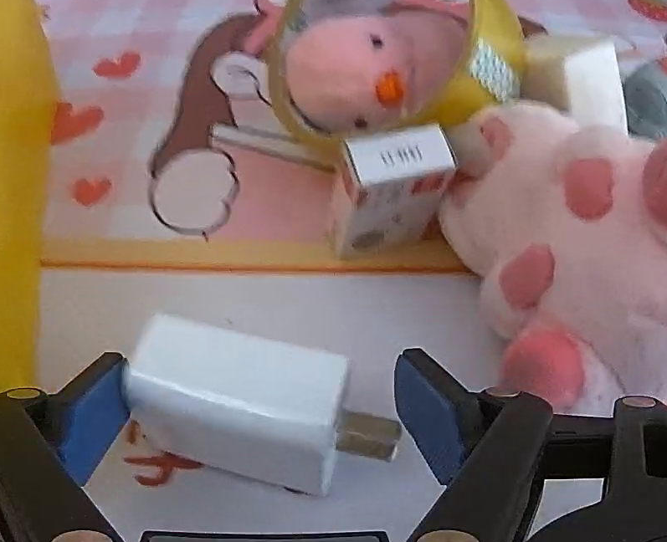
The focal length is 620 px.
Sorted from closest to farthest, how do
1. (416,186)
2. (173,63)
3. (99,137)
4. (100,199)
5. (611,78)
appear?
(416,186), (611,78), (100,199), (99,137), (173,63)

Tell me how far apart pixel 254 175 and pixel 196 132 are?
3.8cm

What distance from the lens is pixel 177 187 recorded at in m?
0.239

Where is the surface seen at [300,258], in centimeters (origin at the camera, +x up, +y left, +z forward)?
(0.4, 1.1, 21.9)

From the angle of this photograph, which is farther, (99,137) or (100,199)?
(99,137)

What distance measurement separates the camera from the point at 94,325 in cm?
19.8

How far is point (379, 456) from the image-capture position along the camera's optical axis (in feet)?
0.505

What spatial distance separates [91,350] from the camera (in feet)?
0.631

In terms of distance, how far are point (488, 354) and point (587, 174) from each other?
69 millimetres

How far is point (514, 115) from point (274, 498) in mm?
129

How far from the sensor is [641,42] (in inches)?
12.53

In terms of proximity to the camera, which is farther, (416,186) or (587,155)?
(416,186)

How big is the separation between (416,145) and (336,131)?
0.157 ft

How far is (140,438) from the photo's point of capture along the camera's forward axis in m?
0.175

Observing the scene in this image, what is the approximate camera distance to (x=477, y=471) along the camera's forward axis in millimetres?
80

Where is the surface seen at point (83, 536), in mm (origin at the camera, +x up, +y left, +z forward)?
(-31, 27, 62)

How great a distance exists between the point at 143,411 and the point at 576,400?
0.354ft

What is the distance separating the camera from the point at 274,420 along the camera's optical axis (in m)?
0.138

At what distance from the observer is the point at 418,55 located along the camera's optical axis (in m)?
0.200

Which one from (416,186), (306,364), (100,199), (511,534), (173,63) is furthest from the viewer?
(173,63)

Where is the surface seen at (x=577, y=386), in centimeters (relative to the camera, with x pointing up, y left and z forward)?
(-3.0, -6.2, 14.8)

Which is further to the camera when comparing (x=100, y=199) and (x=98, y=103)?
(x=98, y=103)

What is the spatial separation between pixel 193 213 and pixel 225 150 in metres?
0.037
